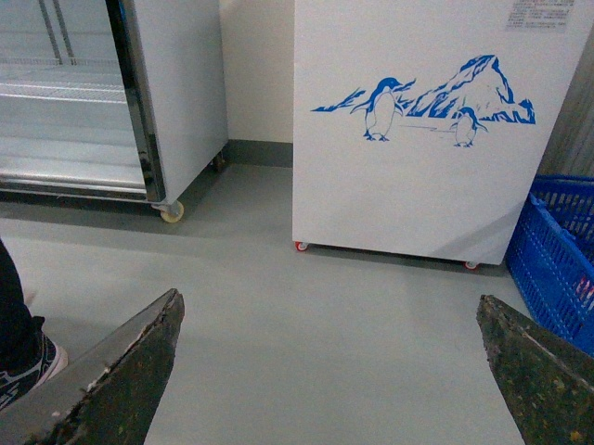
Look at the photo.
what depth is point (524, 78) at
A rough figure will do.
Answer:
About 65 cm
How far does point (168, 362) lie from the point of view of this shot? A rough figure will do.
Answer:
About 9 cm
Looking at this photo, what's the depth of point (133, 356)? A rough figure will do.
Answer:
About 7 cm
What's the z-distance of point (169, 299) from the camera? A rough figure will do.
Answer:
About 9 cm
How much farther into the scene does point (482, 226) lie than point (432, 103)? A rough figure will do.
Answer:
About 12 cm
